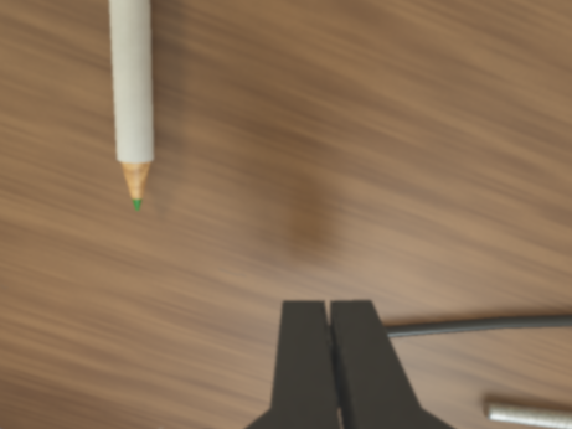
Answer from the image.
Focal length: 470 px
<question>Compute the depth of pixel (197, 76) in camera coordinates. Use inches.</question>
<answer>approximately 4.5 in</answer>
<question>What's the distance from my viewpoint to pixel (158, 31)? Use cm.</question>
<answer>approximately 11.2 cm</answer>
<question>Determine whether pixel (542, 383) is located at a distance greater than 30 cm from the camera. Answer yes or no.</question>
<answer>no</answer>
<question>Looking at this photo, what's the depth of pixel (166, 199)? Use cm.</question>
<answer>approximately 12.6 cm</answer>
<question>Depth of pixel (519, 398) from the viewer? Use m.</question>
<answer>approximately 0.147 m</answer>
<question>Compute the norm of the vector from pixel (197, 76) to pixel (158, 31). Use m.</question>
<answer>approximately 0.014 m</answer>
